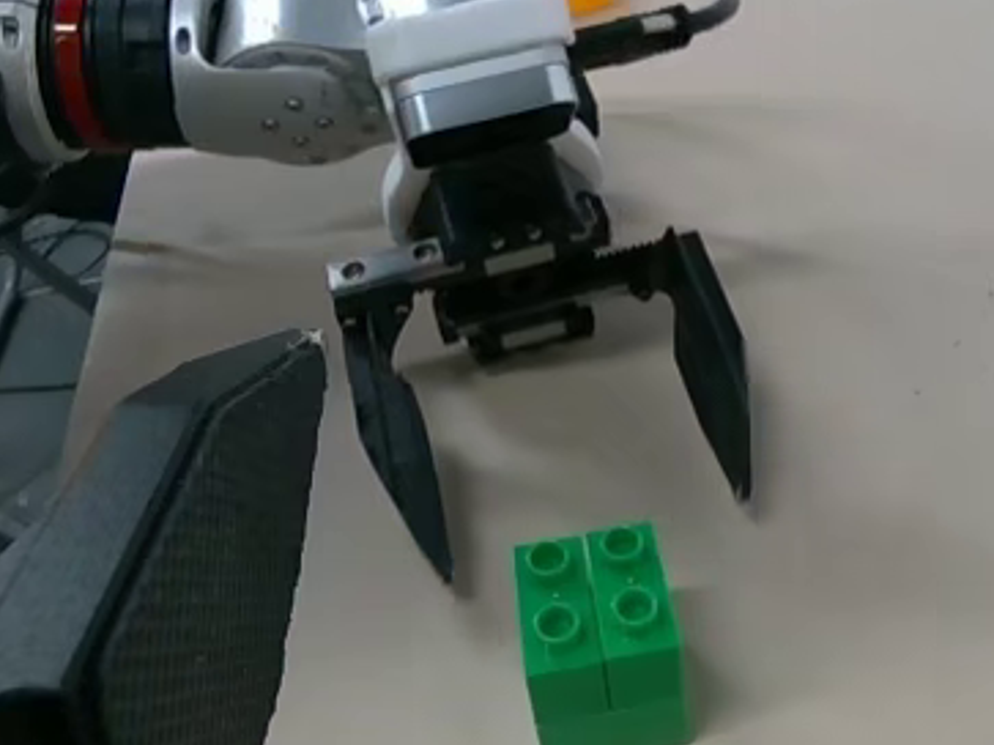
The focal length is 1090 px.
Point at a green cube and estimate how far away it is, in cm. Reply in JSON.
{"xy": [559, 614], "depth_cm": 22.4}
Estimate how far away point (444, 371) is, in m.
0.342
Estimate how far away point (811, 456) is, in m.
0.294
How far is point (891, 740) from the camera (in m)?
0.227
